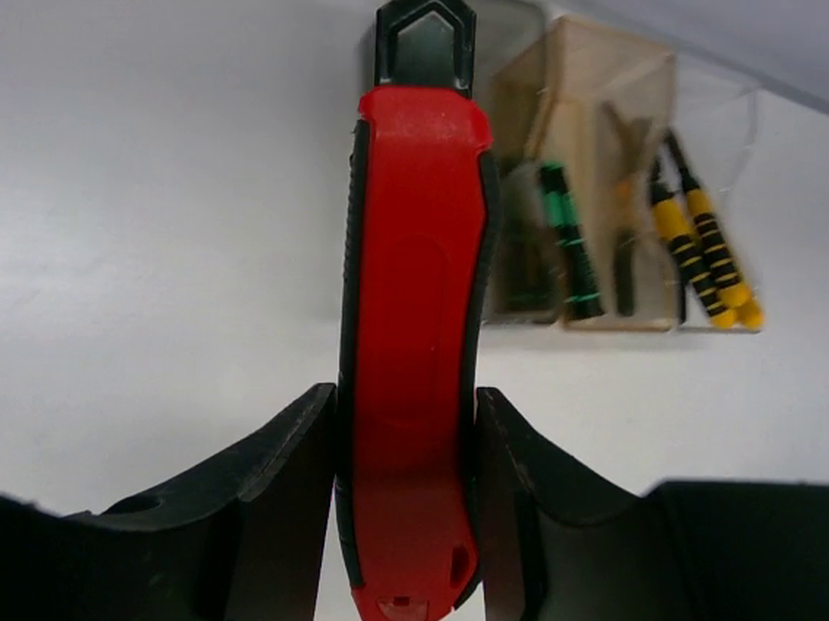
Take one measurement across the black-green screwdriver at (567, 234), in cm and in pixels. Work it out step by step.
True size: about 9.9 cm
Opposite edges: (551, 162), (586, 319)
Size in the image = sqrt((586 - 551)^2 + (319 - 162)^2) = 161 px
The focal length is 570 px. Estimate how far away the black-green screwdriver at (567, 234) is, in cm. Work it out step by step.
Depth = focal length * true size / size in the image = 570 * 9.9 / 161 = 35.0 cm
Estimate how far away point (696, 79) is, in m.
0.430
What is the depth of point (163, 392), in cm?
25.8
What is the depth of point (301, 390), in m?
0.288
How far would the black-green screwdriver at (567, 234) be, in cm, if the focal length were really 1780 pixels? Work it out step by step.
Depth = focal length * true size / size in the image = 1780 * 9.9 / 161 = 109.5 cm
